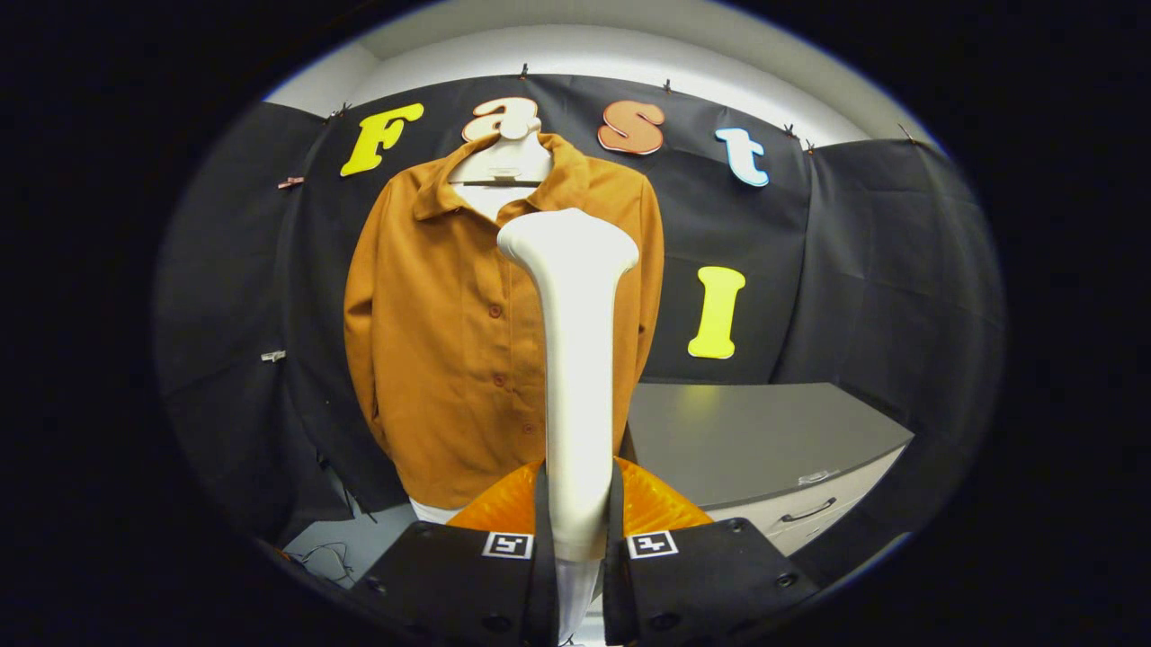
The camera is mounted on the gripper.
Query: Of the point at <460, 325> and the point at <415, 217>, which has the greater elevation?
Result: the point at <415, 217>
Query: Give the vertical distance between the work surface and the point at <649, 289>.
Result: 19.4 cm
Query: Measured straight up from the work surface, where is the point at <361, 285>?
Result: 19.4 cm
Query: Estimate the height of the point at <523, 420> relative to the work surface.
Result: 0.0 cm
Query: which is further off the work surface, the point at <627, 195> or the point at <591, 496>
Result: the point at <627, 195>
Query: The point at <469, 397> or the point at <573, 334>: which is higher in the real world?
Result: the point at <573, 334>
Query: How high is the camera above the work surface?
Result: 21.5 cm
